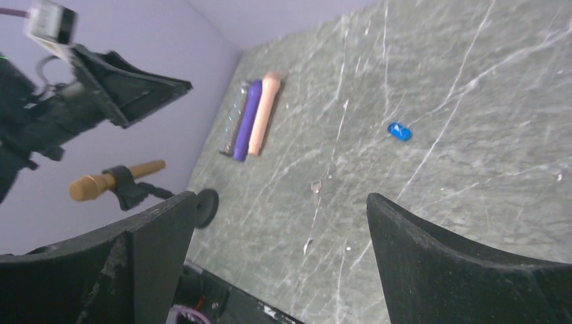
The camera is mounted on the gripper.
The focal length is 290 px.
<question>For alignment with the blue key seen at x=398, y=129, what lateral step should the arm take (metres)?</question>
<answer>Something like 0.189 metres right.</answer>
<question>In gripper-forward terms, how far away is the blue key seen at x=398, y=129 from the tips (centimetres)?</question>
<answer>28.4 centimetres more.</answer>
